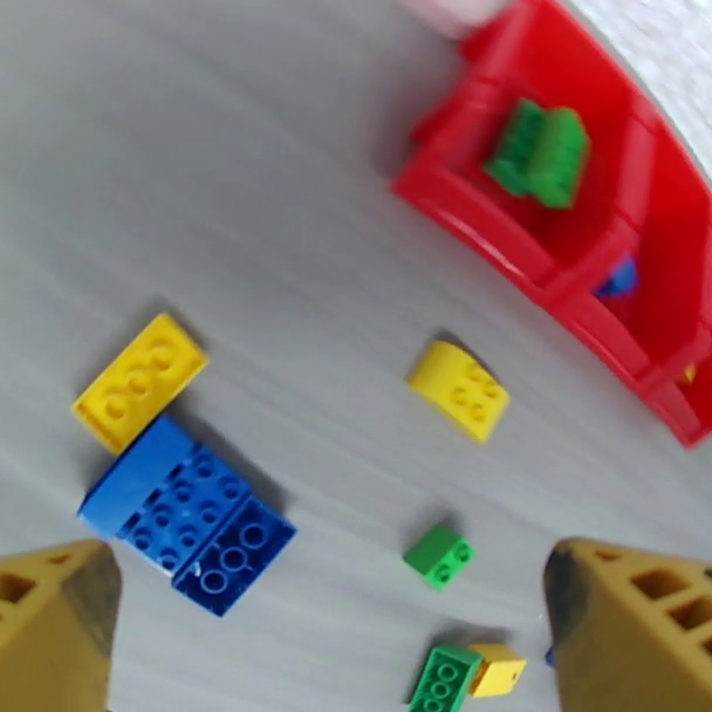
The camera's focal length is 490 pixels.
Copying the photo's arrangement of the green lego near (451, 669) and the yellow lego near (161, 362) onto a shelf, which side would the yellow lego near (161, 362) occupy, left or right?
Answer: Left
Mirror the photo across its vertical centre line. From the small green brick near (438, 558), which way is the yellow lego near (161, 362) now, left or right?
Answer: Right
Turned upside down, would this picture show the yellow brick near (502, 665) on the gripper's left?
Answer: Yes
To separate the small green brick near (438, 558) from the blue brick near (233, 562) by inserting the gripper between them, on which side of the blue brick near (233, 562) does it enter in the image, left or right?
Answer: Right
Assuming grippers parked at each side edge of the image and the closer one picks things up, will the left gripper pick up the blue brick near (233, 562)?
Answer: Yes
Scanning the gripper left-to-right across the camera view, does it line up with the yellow brick near (502, 665) after or before crossing where it is now?
Answer: After
